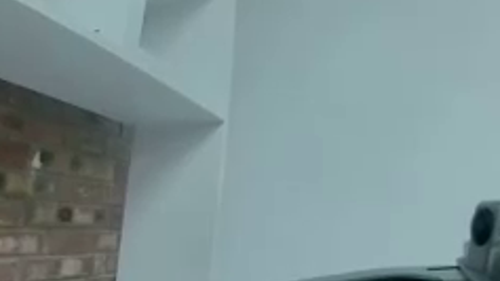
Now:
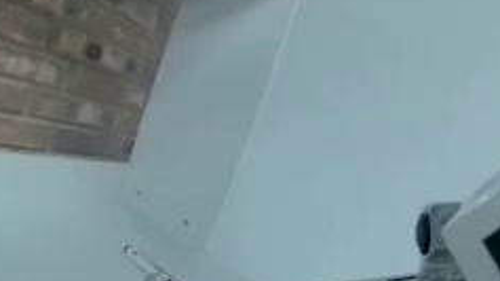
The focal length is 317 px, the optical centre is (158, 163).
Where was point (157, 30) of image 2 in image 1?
[115, 178]
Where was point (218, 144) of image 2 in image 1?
[187, 275]
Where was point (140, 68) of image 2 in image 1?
[107, 214]
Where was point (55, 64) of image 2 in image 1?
[35, 234]
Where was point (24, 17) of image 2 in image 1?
[2, 204]
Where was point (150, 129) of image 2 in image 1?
[127, 269]
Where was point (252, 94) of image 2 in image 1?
[204, 228]
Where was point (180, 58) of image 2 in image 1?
[139, 204]
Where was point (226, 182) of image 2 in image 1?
out of view
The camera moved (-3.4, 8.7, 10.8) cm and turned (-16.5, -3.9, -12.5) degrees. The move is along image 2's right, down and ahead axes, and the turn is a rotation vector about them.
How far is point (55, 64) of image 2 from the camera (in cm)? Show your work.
Same point in image 1: (35, 234)
Lens distortion: too large to triangulate
Depth ≈ 53.6 cm
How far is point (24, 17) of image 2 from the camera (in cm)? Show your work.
Same point in image 1: (2, 204)
Lens distortion: too large to triangulate
Depth ≈ 46.3 cm
